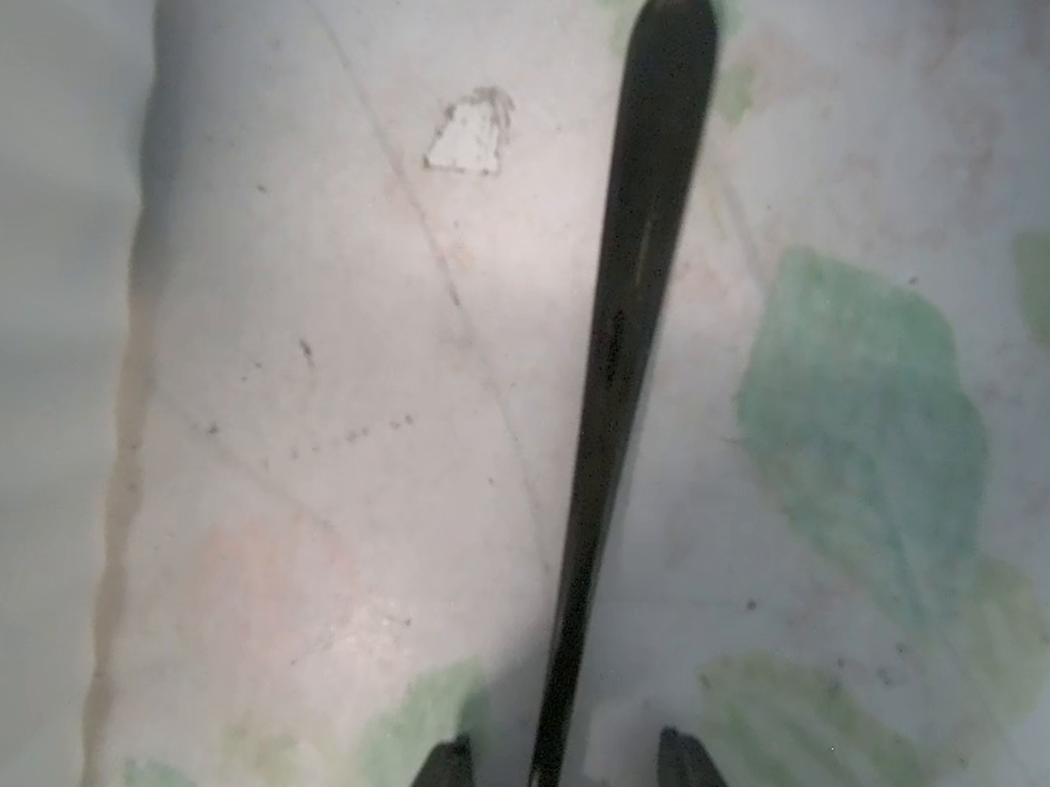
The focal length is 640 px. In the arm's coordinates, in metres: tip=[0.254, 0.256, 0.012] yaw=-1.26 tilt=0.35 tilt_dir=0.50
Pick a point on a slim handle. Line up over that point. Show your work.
Slim handle: at (635, 258)
Spot straight below the gripper: (549, 761)
Error right in the image ~ 0.011 m
Error up in the image ~ 0.069 m
Image right, in the arm's axes = (cos(yaw), sin(yaw)) = (cos(-1.26), sin(-1.26)) = (0.306, -0.952)
Image up, in the arm's axes = (-sin(yaw), cos(yaw)) = (0.952, 0.306)
Move = error right * image right + error up * image up = 0.011 * (0.306, -0.952) + 0.069 * (0.952, 0.306) = (0.069, 0.011) m
New position = tip + move = (0.254, 0.256) + (0.069, 0.011) = (0.323, 0.267) m
Distance to move = sqrt(0.069**2 + 0.011**2) = 0.070 m
Lined up to begin with (within 0.02 m)? 0.070 >= 0.02, so no
